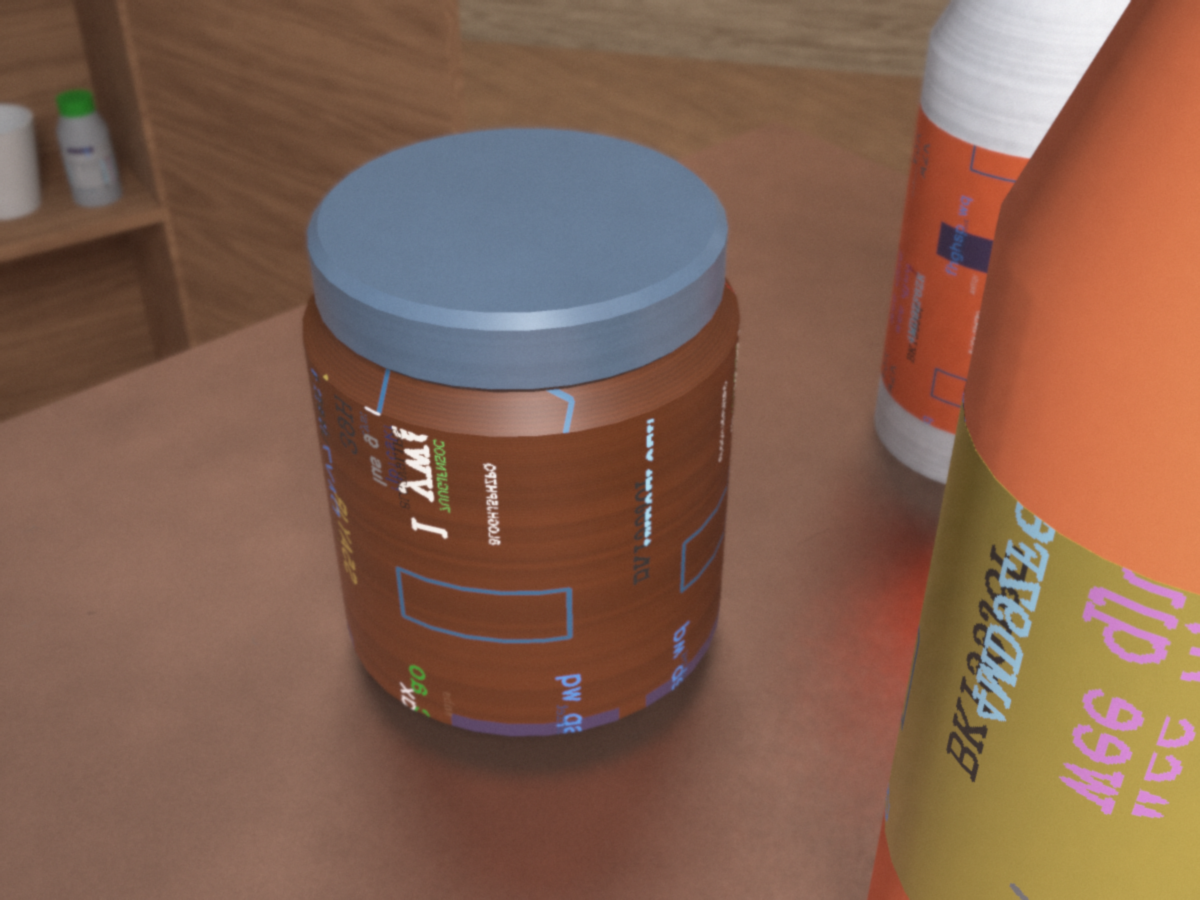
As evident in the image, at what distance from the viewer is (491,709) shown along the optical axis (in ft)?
0.850

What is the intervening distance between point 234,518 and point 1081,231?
0.238 metres

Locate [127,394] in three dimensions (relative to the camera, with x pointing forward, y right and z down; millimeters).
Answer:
(366, -127, -15)

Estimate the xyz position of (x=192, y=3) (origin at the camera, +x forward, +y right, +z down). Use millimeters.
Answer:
(1040, -310, -340)

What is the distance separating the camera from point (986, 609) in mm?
158

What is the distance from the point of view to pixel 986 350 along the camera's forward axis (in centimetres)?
15.0

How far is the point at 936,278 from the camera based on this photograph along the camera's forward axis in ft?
1.014

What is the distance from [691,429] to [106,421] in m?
0.188

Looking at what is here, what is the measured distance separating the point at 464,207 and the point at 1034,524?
0.422 ft

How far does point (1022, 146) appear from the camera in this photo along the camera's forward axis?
0.280 meters

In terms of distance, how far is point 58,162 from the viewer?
127.8 cm

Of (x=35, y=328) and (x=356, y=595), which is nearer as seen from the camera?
(x=356, y=595)

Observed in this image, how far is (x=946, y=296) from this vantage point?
0.309 m

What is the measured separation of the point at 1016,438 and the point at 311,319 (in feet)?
0.462

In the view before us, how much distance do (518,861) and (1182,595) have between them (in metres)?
0.146

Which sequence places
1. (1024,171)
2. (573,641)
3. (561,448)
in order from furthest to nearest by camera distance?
(573,641)
(561,448)
(1024,171)

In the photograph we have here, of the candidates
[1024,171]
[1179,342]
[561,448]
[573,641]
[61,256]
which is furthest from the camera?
[61,256]

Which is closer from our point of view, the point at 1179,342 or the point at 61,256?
the point at 1179,342

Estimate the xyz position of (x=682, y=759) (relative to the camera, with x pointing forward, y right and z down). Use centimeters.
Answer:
(26.6, 1.6, 6.0)

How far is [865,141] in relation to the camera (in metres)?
2.646

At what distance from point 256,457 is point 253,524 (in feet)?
0.087

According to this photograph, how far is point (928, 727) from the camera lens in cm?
17.9

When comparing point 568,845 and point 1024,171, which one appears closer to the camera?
point 1024,171
